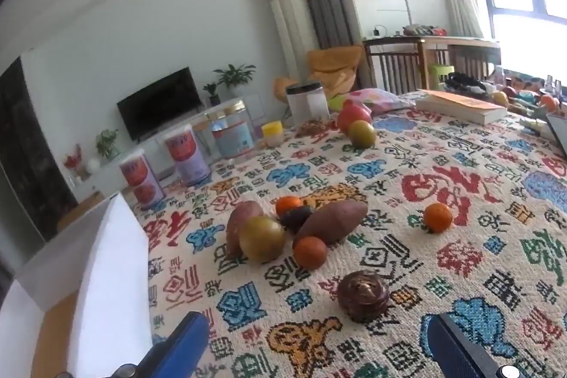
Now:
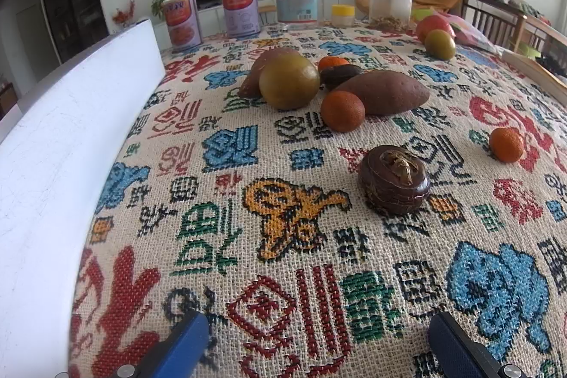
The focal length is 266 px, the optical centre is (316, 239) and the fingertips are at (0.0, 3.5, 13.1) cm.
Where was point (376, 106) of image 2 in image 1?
[332, 235]
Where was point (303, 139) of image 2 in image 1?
[291, 284]
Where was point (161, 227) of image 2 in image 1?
out of view
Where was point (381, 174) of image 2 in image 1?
[353, 299]
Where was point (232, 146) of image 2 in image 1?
[241, 305]
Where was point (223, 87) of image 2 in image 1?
[207, 247]
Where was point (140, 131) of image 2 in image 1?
[156, 303]
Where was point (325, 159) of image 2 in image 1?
[312, 296]
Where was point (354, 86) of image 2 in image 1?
[311, 228]
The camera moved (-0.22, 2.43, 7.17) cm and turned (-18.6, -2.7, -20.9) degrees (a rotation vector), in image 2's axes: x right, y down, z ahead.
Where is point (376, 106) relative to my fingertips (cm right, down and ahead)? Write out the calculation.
In image 1: (332, 235)
Lens distortion: too large to triangulate
Depth by eye ≈ 18.3 cm
Right of the camera ≈ 4.6 cm
Down from the camera ≈ -10.2 cm
From the fingertips = (right, down, depth) - fingertips = (4.6, -10.2, 18.3) - (0.0, 3.5, 13.1) = (4.6, -13.7, 5.2) cm
If I closed now, would that point be between the fingertips? no
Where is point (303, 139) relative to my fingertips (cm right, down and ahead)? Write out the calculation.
In image 1: (291, 284)
Lens distortion: too large to triangulate
Depth by eye ≈ 17.9 cm
Right of the camera ≈ -0.9 cm
Down from the camera ≈ -7.1 cm
From the fingertips = (right, down, depth) - fingertips = (-0.9, -7.1, 17.9) - (0.0, 3.5, 13.1) = (-0.9, -10.6, 4.8) cm
If I closed now, would that point be between the fingertips? no
